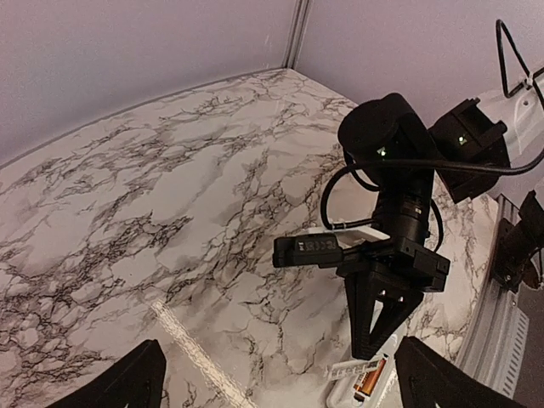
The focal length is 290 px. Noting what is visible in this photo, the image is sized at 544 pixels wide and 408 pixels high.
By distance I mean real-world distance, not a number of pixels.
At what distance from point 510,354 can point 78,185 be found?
698 mm

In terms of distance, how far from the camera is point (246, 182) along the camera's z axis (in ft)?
1.41

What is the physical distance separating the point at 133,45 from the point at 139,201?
343 mm

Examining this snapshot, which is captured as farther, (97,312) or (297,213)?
(297,213)

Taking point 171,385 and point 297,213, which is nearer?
point 171,385

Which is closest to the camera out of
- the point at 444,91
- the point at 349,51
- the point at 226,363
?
the point at 226,363

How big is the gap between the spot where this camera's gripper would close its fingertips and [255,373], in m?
0.19

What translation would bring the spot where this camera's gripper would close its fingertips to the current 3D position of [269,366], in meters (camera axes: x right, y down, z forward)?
(-0.009, 0.104, 0.166)

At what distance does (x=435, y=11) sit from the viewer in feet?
1.60

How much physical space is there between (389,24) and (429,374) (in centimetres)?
76.5

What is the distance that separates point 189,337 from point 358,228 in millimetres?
197

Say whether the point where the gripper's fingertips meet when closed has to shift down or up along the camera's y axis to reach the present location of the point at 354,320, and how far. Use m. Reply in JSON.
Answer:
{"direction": "down", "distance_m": 0.044}

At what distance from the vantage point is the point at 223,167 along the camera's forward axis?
44.2 cm

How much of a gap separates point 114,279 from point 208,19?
57.5 cm

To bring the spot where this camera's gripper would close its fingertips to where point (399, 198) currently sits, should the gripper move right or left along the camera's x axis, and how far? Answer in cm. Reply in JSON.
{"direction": "right", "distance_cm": 11.3}

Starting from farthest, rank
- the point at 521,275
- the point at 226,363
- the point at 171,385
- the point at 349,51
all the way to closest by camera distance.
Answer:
the point at 349,51 > the point at 521,275 > the point at 226,363 > the point at 171,385

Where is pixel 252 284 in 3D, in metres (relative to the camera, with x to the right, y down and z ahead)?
(-0.029, 0.084, 0.319)

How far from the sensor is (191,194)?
39.3cm

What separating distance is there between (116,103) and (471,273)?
29.27 inches

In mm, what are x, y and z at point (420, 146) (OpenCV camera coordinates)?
(121, -54, 219)

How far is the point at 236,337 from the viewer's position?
275 mm

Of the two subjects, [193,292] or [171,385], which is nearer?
[171,385]

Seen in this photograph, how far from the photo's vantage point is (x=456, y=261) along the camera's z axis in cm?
40.1

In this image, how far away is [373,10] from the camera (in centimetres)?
59.0

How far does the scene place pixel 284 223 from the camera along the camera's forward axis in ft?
1.28

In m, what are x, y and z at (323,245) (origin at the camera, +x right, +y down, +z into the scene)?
(0.036, 0.027, 0.221)

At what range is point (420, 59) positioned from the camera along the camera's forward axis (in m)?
0.57
